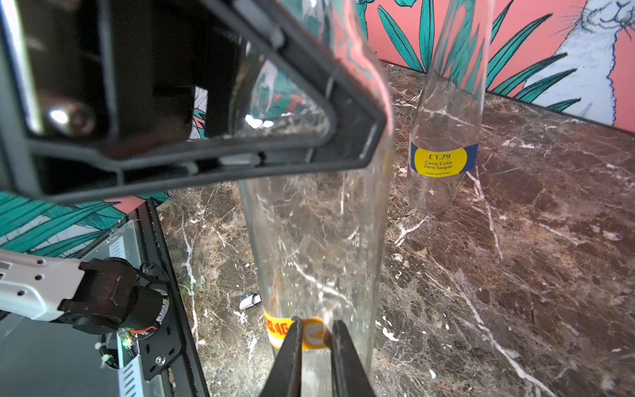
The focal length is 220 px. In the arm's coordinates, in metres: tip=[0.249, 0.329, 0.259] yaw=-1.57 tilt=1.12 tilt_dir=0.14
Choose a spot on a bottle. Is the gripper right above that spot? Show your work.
Bottle: at (446, 121)
Going straight down, the gripper lands at: (367, 365)
Gap right in the picture ≈ 0.123 m
Gap up in the picture ≈ 0.190 m
Picture right, in the arm's axes = (cos(yaw), sin(yaw)) = (cos(-1.57), sin(-1.57)) = (0.001, -1.000)
Picture up, in the arm's axes = (-sin(yaw), cos(yaw)) = (1.000, 0.001)
Move = gap right × picture right + gap up × picture up = 0.123 × (0.001, -1.000) + 0.190 × (1.000, 0.001) = (0.190, -0.123) m
New position = tip + move = (0.249, 0.329) + (0.190, -0.123) = (0.439, 0.206) m
Length of the move = √(0.190² + (-0.123)²) = 0.226 m
Lined up (within 0.02 m)? 0.226 ≥ 0.02, so no
